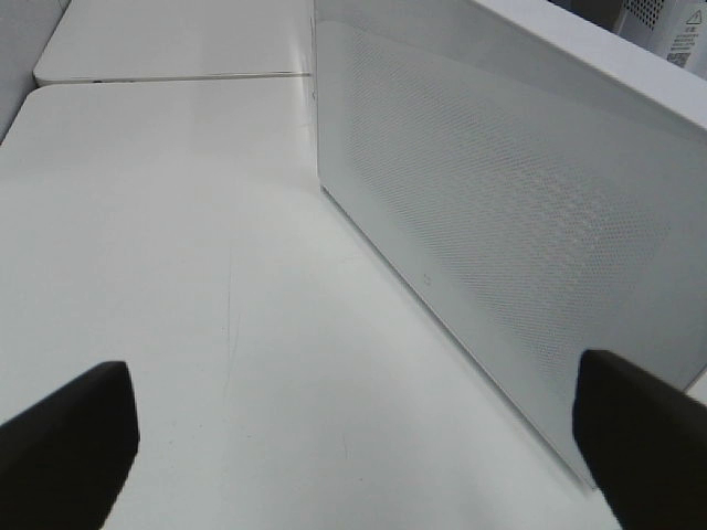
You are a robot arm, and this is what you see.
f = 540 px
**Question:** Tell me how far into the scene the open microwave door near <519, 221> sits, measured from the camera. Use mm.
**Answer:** Approximately 305 millimeters.

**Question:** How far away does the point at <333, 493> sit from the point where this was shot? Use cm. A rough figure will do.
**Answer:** About 35 centimeters.

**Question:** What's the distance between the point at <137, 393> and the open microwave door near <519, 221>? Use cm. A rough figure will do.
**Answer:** Best guess: 29 centimeters.

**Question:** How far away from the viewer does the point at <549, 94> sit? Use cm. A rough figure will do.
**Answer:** 25 centimeters.

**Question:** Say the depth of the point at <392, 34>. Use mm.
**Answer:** The point at <392, 34> sits about 342 millimeters away.

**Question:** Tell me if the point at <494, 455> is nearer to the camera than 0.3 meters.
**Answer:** no

